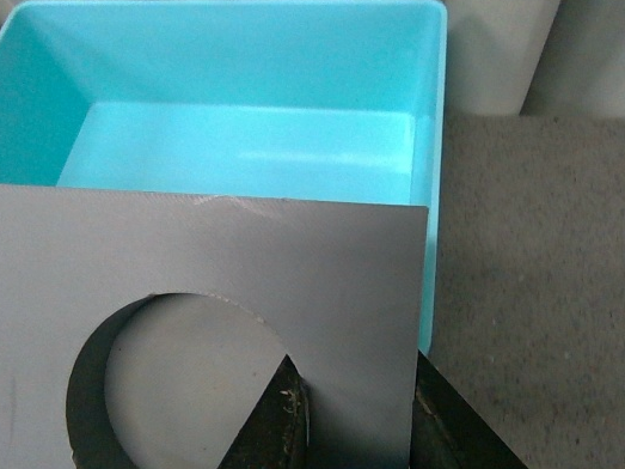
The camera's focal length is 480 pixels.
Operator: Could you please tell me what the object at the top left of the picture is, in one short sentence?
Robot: It is an empty, light blue open-topped bin.
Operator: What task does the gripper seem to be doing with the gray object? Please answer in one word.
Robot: Placing
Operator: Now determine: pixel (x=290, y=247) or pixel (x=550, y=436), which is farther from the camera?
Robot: Pixel (x=550, y=436).
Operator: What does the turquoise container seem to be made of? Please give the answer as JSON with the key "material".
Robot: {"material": "plastic"}
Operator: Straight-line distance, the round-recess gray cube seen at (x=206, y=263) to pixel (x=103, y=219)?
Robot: 22 mm.
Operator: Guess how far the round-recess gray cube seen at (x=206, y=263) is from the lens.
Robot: 88 mm.
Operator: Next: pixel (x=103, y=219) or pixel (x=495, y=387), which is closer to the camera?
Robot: Pixel (x=103, y=219).
